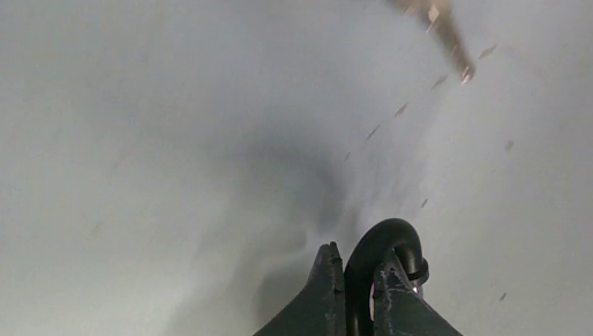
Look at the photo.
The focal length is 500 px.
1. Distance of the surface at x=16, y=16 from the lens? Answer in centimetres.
11.6 cm.
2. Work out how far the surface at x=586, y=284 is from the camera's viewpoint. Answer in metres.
0.208 m.
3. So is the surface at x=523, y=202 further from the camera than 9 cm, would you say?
Yes.
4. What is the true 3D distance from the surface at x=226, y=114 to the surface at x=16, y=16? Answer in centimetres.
4.8 cm.
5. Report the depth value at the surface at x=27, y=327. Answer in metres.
0.138 m.
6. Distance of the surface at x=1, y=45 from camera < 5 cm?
No.
